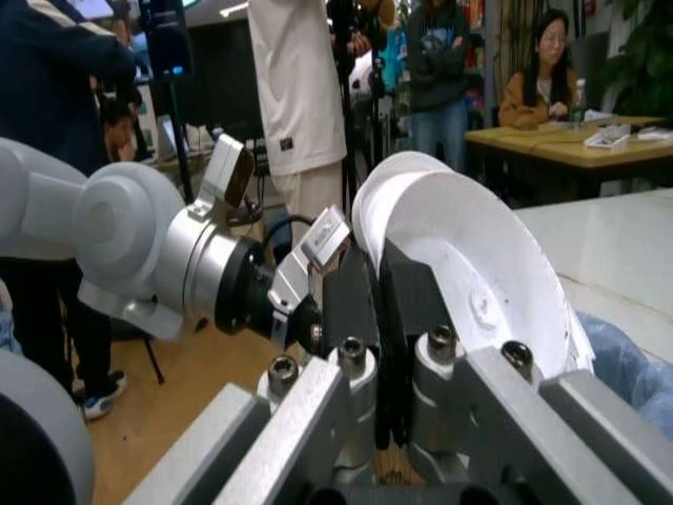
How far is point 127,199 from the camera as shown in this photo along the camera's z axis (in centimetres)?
29.1

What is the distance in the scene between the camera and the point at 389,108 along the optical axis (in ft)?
13.19

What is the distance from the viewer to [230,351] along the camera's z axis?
1.83 m

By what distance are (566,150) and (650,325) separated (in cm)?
114.1

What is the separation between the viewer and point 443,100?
2.33 m

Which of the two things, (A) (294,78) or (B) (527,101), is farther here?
(B) (527,101)

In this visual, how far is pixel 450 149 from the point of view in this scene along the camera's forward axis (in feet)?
7.98

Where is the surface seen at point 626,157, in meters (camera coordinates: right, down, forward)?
(1.015, -0.254, 1.175)

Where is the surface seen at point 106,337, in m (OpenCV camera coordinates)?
(-1.054, 0.286, 1.561)

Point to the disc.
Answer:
(463,263)

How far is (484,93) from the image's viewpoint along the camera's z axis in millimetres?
2719

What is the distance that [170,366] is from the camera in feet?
5.86

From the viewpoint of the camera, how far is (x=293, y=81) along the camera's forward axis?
106.4 cm

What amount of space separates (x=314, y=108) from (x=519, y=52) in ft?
9.41

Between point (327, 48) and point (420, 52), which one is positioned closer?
point (327, 48)

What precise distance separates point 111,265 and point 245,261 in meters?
0.11

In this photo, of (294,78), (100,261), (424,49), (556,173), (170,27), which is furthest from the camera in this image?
(424,49)

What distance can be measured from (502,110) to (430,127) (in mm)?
477
